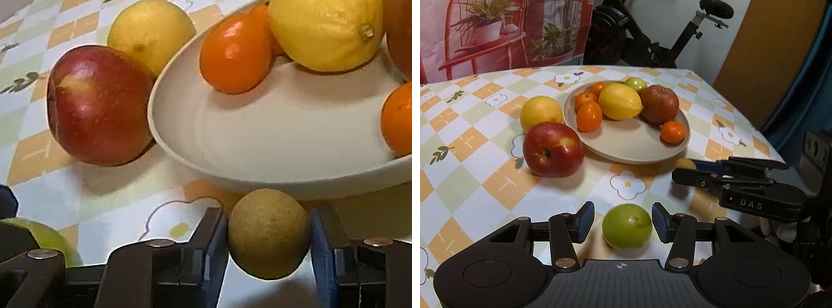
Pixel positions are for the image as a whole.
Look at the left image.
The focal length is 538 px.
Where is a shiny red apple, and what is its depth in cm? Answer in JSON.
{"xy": [99, 105], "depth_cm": 24.9}
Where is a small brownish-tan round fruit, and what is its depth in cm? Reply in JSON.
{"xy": [269, 243], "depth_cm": 12.9}
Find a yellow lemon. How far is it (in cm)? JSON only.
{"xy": [326, 16], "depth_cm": 24.0}
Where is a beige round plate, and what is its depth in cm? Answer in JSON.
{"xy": [294, 144], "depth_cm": 23.8}
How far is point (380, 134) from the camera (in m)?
0.226
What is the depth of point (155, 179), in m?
0.255
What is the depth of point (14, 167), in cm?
30.7
